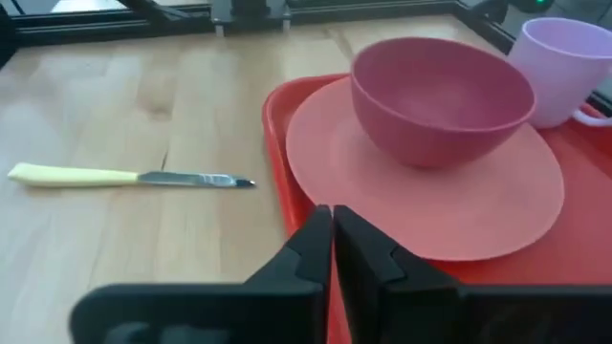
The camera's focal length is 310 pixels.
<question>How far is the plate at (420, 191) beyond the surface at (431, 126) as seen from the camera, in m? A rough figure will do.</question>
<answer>0.06 m</answer>
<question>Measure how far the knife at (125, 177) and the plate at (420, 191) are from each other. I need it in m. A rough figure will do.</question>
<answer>0.27 m</answer>
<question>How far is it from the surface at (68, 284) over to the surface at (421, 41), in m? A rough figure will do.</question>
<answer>0.36 m</answer>
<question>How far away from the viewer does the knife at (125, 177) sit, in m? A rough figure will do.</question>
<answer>0.28 m</answer>
